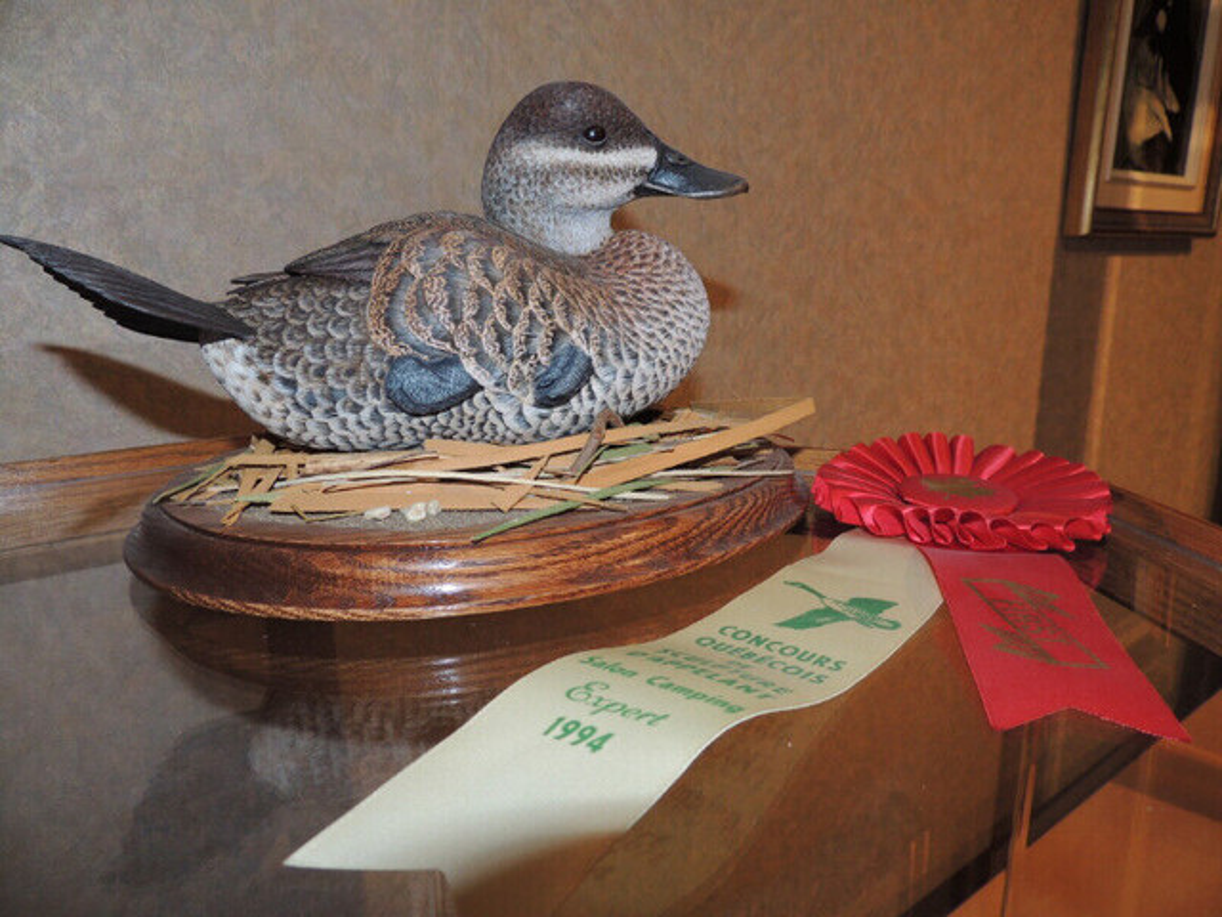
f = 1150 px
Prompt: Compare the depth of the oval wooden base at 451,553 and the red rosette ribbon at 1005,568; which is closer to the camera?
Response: the oval wooden base

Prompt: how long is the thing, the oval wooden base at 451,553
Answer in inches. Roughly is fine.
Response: 8 in

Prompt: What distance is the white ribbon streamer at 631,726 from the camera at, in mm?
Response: 312 mm

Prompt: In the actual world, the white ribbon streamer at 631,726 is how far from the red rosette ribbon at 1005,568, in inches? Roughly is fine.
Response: 7 in

